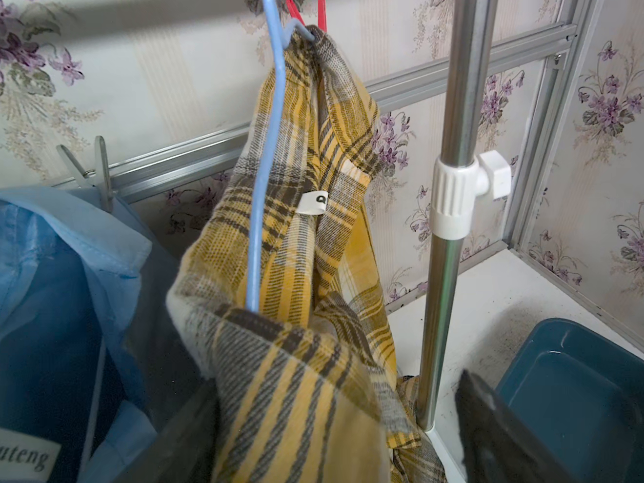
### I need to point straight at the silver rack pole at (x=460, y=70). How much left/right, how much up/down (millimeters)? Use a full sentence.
To line the gripper up with the silver rack pole at (x=460, y=70), it should move 58 millimeters right and 71 millimeters up.

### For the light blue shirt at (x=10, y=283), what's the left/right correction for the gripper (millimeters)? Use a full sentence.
Taken left-right from the claw, the light blue shirt at (x=10, y=283) is located 144 millimeters left.

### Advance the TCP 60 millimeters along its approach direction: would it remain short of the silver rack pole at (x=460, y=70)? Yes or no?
Yes.

